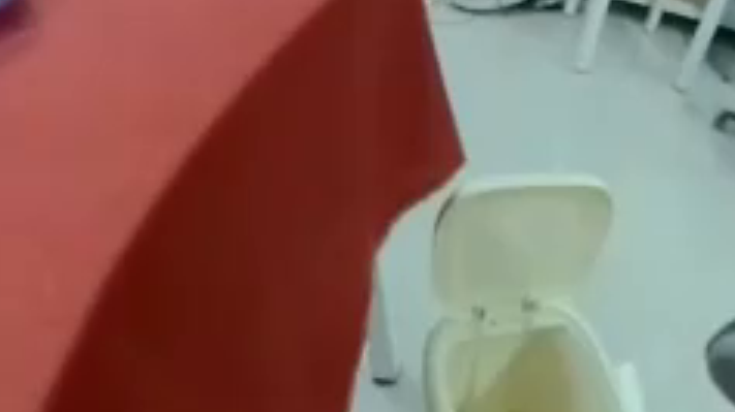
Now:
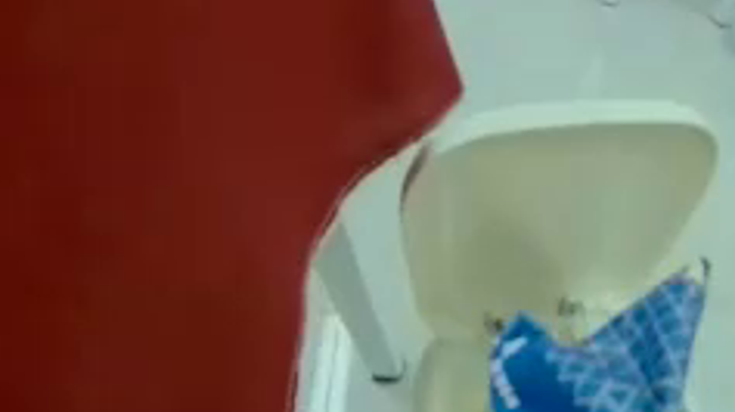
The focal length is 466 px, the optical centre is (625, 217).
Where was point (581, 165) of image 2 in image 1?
[536, 207]
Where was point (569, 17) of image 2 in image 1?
[545, 83]
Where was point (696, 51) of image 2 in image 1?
[657, 115]
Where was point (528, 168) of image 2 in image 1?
[508, 208]
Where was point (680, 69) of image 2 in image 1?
[641, 131]
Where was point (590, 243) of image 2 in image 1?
[545, 256]
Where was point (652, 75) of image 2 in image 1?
[616, 137]
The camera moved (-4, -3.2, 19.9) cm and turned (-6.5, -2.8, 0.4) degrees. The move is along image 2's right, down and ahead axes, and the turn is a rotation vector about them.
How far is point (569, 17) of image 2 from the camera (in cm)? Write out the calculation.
Same point in image 1: (545, 83)
Lens distortion: too large to triangulate
Depth by eye ~ 160.9 cm
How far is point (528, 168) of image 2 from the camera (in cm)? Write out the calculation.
Same point in image 1: (508, 208)
Lens distortion: small
Corrected for the turn = (508, 208) rotated by (6.5, 2.8, -0.4) degrees = (531, 156)
Disparity in y = 156 - 168 = -12 px
Pixels from centre = 156 - 217 = -61 px
Depth = (focal length * move down - pixels from centre * move ahead) / disparity = (466 * (-3.2) - (-61) * 19.9) / (-12) = (-1491.2 - (-1213.9)) / (-12) = -277.3 / (-12) = 23.1 cm
